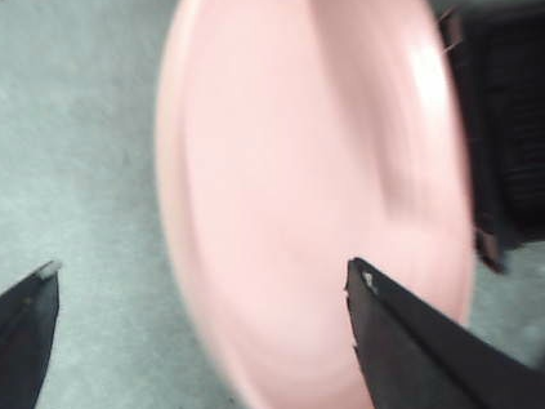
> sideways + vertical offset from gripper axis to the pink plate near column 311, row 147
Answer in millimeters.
right by 45, then down by 22
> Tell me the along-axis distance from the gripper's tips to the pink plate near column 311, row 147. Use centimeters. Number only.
13.2
